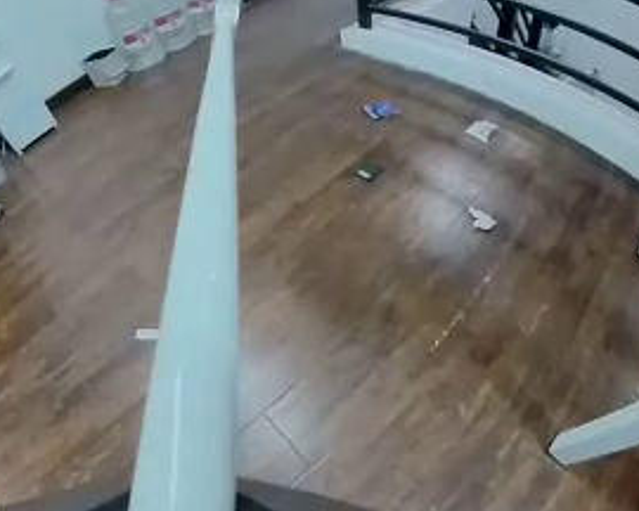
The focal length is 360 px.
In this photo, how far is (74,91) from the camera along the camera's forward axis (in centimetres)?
185.8

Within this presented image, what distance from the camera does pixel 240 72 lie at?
1796mm

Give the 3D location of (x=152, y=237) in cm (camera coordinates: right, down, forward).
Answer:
(-55.5, -7.0, 112.0)

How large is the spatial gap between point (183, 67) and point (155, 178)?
1.039 meters

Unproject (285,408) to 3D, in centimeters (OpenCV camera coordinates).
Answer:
(-6.6, 35.6, 79.9)

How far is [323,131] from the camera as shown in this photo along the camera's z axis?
142.6 cm

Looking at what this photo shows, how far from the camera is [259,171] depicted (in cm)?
129.4

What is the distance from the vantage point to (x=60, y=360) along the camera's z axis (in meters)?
0.835

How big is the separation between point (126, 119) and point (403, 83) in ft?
4.429

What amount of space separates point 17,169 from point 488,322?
7.237 feet

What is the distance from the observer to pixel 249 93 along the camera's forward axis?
1646mm

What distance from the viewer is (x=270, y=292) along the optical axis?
989 mm

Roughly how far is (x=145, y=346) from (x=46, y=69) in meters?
1.970

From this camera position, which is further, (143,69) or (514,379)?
(143,69)

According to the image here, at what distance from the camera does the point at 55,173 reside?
4.576 ft

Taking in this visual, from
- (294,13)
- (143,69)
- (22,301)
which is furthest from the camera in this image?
(294,13)

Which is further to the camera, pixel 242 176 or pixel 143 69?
pixel 143 69

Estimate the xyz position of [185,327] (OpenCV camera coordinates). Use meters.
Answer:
(-0.038, 0.021, 0.096)

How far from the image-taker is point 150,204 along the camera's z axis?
1.217 m

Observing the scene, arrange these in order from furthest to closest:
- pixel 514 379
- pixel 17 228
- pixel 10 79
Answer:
pixel 10 79, pixel 17 228, pixel 514 379

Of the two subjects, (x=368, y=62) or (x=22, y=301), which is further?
(x=368, y=62)

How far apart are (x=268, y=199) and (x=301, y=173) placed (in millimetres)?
165

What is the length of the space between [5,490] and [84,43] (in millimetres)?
2418
